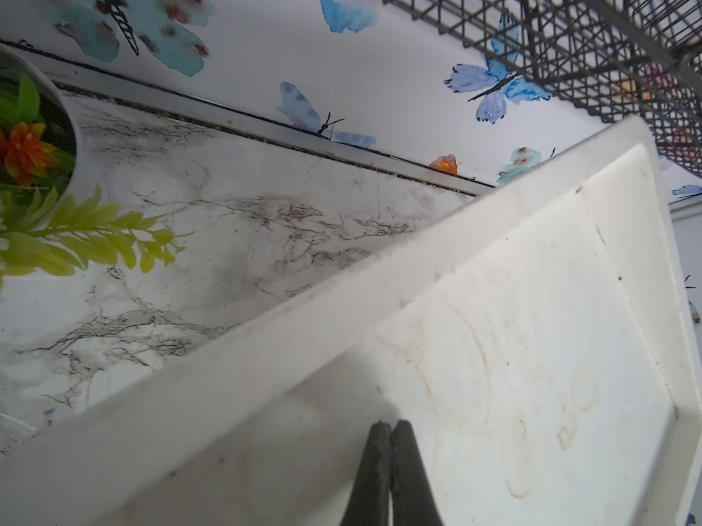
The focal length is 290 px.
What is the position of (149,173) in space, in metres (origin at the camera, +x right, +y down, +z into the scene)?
(-0.172, -0.072, 0.278)

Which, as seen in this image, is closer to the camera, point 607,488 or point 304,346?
point 304,346

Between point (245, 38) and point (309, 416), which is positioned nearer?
point (309, 416)

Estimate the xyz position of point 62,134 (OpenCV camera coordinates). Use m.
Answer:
(-0.153, -0.064, 0.178)

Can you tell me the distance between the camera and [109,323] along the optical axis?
9.94 inches

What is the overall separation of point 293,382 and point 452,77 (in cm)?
30.0

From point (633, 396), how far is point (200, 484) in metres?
0.204

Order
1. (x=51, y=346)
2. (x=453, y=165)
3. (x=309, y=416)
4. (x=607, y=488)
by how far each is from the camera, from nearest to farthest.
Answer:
(x=309, y=416)
(x=607, y=488)
(x=51, y=346)
(x=453, y=165)

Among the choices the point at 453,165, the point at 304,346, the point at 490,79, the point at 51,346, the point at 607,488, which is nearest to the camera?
the point at 304,346

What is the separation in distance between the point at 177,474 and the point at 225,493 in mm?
13

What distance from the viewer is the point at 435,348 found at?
0.102 meters

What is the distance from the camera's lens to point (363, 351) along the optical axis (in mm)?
94

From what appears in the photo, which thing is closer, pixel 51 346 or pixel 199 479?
pixel 199 479

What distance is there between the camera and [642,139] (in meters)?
0.119

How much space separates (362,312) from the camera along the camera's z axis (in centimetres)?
7.1

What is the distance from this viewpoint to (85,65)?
29.0cm

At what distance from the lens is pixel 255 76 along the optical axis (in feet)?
0.949

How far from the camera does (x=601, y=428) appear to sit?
0.432ft

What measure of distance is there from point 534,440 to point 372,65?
0.948ft

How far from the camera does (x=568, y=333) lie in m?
0.128

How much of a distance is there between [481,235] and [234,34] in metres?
0.275

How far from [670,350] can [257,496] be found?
214mm

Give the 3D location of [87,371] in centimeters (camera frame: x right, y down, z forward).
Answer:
(-19.6, 7.7, 24.4)
